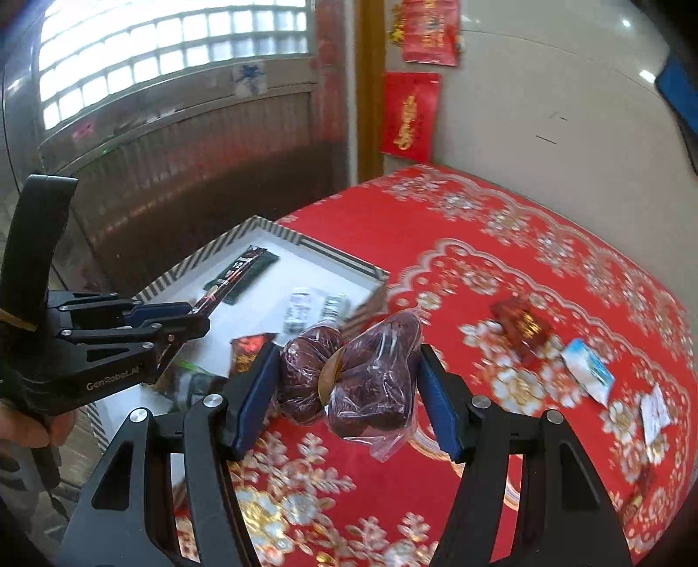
point (297, 332) depth:
0.24 meters
point (397, 466) distance from lens:
0.17 meters
point (404, 100) depth value:
0.59 meters
